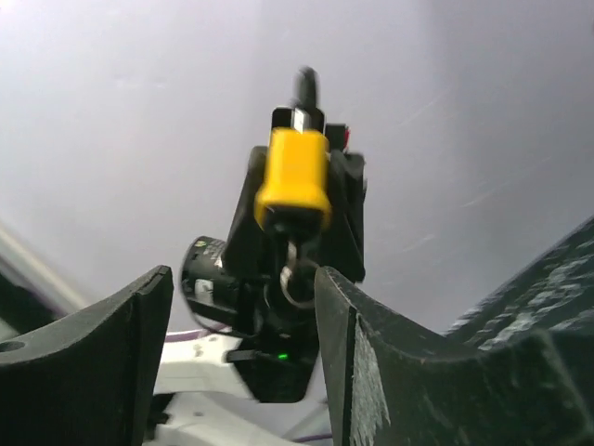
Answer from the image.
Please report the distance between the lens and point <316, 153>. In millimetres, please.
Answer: 164 mm.
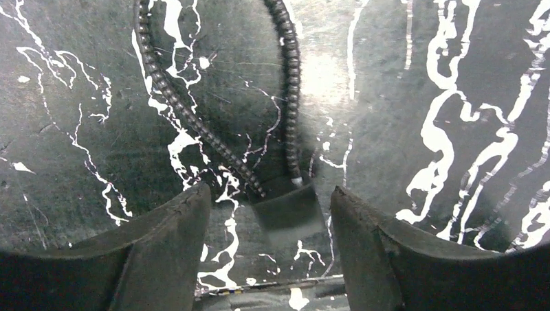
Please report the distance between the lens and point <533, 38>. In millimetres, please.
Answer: 147 mm.
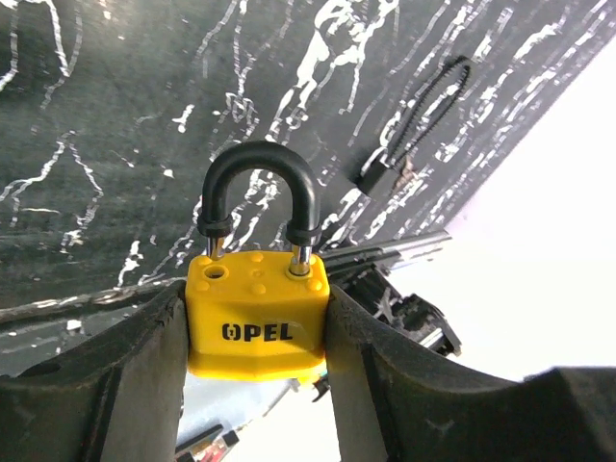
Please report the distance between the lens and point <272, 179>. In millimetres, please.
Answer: 300 mm.
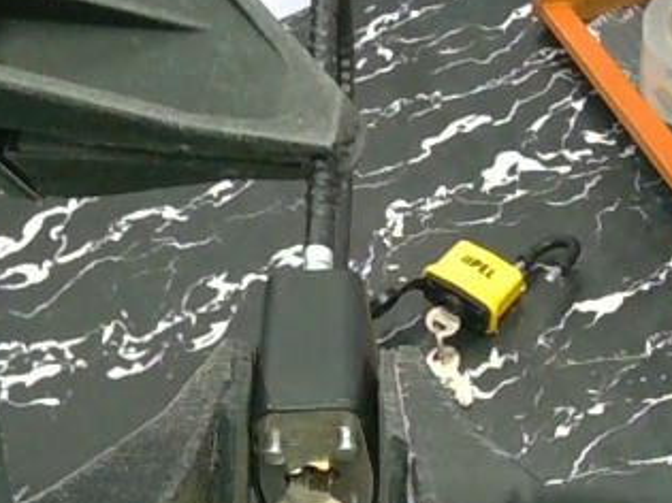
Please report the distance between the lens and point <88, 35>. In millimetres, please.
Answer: 181 mm.
